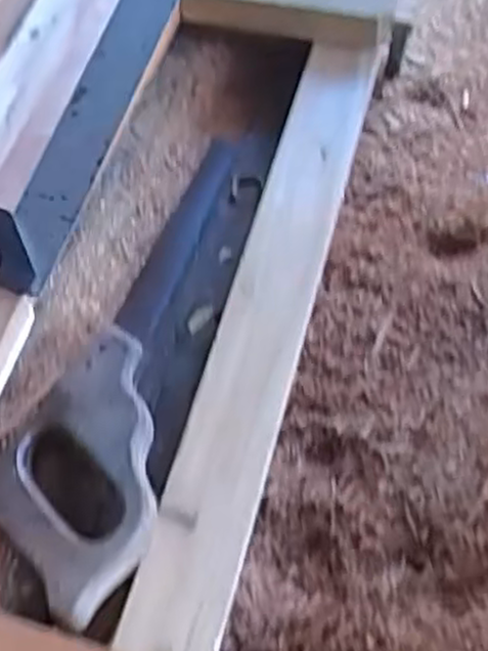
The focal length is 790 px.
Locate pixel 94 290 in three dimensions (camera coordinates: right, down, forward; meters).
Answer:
(-0.105, -0.025, 0.551)

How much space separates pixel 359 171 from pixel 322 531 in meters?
0.522

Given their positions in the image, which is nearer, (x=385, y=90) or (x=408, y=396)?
(x=408, y=396)

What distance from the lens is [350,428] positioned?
2.882 feet

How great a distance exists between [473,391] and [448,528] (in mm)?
150

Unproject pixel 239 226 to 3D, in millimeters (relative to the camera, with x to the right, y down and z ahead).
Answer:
(-3, -74, 582)

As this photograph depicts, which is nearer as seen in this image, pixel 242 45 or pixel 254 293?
pixel 254 293

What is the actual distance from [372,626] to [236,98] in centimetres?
49.0

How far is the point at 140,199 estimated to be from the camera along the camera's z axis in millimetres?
589

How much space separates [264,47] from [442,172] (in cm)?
55.3

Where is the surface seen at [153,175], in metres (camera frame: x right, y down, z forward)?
(-0.069, -0.114, 0.593)

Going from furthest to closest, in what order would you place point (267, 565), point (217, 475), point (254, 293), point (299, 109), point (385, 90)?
1. point (385, 90)
2. point (267, 565)
3. point (299, 109)
4. point (254, 293)
5. point (217, 475)

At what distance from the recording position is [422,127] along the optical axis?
1225 mm

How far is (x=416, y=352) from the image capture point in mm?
922

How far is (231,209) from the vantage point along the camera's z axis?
58.6 cm

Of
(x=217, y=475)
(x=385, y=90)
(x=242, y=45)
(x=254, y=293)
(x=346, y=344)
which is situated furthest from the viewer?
(x=385, y=90)

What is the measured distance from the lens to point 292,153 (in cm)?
56.8

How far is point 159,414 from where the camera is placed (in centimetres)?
50.7

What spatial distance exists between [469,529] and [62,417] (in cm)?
45.1

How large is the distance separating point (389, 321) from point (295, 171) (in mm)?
426

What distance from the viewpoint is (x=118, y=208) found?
0.586 m

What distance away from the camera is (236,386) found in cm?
49.1

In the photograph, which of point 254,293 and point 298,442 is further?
point 298,442
